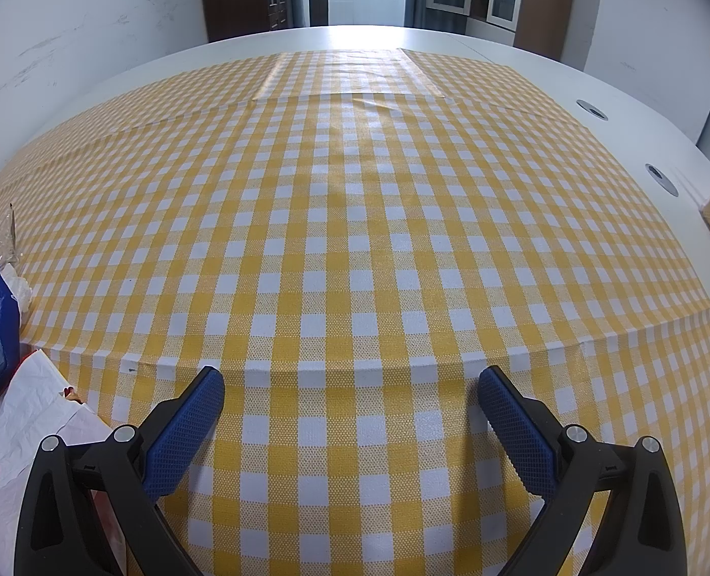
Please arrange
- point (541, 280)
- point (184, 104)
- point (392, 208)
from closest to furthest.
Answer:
point (541, 280) < point (392, 208) < point (184, 104)

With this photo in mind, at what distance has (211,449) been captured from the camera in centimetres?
10.2

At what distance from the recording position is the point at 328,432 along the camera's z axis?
10.9 centimetres

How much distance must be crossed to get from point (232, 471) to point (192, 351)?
57 millimetres

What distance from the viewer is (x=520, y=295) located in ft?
0.479

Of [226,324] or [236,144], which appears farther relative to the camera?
[236,144]

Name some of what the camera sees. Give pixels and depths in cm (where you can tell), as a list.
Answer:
- cloth [353, 208]: 18.0 cm
- crumpled white paper bag [24, 445]
- white table [530, 66]: 49.4 cm

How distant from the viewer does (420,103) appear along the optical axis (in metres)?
0.279

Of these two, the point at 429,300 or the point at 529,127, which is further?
the point at 529,127

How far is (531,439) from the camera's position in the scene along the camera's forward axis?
0.069 meters

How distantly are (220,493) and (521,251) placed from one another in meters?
0.192

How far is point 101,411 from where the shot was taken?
10.2 centimetres

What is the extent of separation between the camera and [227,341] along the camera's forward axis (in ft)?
0.425

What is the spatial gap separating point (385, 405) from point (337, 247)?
0.084m

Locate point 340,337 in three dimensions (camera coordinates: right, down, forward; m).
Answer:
(-0.006, 0.021, 0.133)

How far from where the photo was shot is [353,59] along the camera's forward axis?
383 mm

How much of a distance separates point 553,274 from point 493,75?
16.78 inches

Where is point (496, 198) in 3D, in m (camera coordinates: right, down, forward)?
(0.096, -0.061, 0.191)
